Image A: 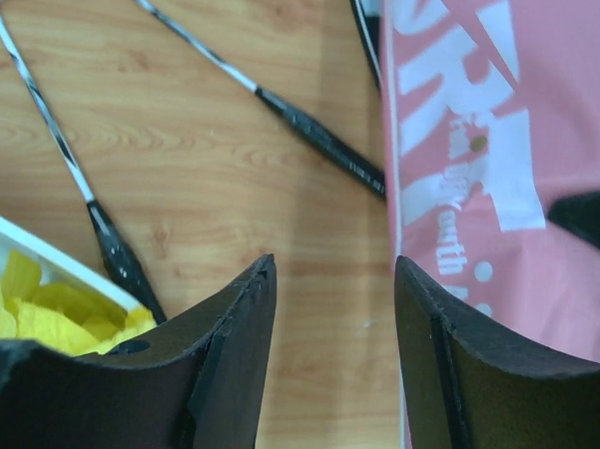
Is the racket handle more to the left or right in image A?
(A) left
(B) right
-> A
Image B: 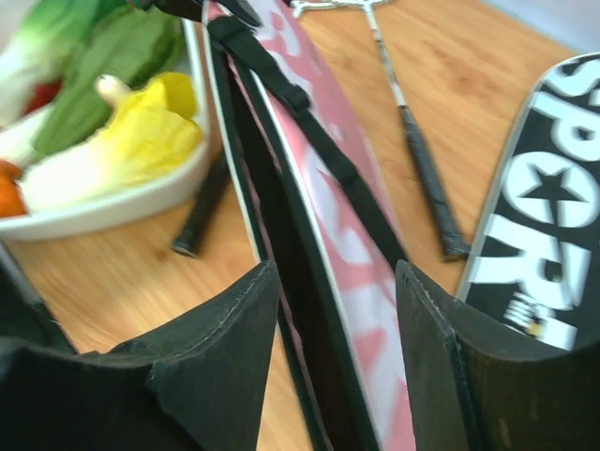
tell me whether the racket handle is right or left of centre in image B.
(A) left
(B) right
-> B
